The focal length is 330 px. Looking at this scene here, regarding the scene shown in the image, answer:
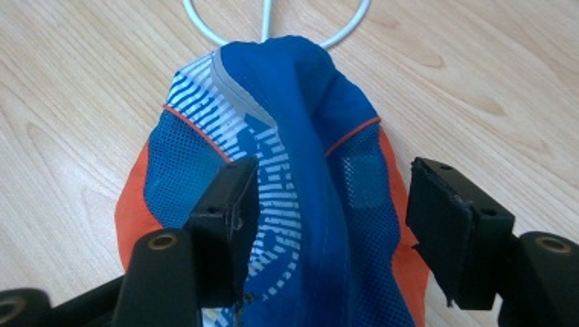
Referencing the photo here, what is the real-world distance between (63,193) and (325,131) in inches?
6.47

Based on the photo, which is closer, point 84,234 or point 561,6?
point 84,234

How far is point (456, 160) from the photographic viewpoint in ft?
0.671

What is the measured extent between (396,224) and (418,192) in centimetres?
6.6

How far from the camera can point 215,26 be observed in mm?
234

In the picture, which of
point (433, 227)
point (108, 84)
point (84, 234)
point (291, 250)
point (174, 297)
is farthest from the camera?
point (108, 84)

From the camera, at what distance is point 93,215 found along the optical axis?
201mm

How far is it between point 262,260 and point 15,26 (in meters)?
0.243

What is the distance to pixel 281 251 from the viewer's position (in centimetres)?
14.2

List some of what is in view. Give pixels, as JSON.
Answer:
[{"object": "cap", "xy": [299, 160]}]

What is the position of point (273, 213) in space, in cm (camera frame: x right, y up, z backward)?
(-0.7, -2.2, -14.6)

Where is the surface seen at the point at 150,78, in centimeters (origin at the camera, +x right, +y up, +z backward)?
(-9.3, 5.7, -22.5)

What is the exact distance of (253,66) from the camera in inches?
5.46

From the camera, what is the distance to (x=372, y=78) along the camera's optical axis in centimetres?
22.0

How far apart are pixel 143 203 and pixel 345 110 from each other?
0.374 feet

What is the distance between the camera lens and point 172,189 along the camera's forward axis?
0.169 meters

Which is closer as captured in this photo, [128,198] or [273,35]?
[128,198]

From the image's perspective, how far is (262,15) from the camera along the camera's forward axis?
0.772 ft
